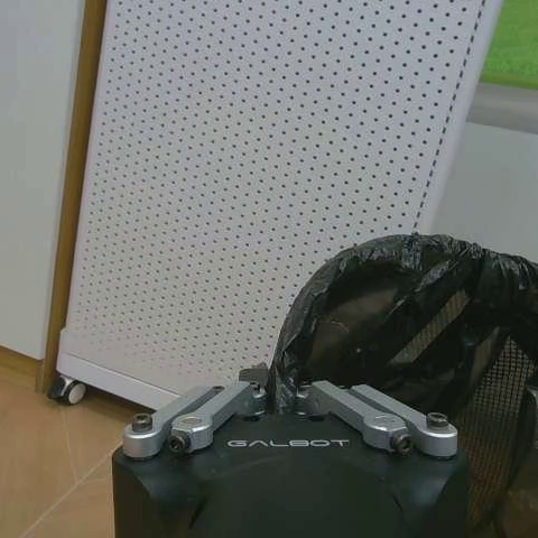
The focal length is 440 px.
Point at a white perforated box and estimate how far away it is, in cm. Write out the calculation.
Position in the image: (270, 135)
Edge pixels: (88, 163), (433, 210)
Size in the image = sqrt((433 - 88)^2 + (210 - 163)^2) = 348 px
Real size ≈ 53.4 cm
Distance from the camera = focal length * real size / size in the image = 440 * 53.4 / 348 = 67.5 cm
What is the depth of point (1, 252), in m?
0.785
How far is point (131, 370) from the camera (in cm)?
76.6
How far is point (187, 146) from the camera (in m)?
0.665
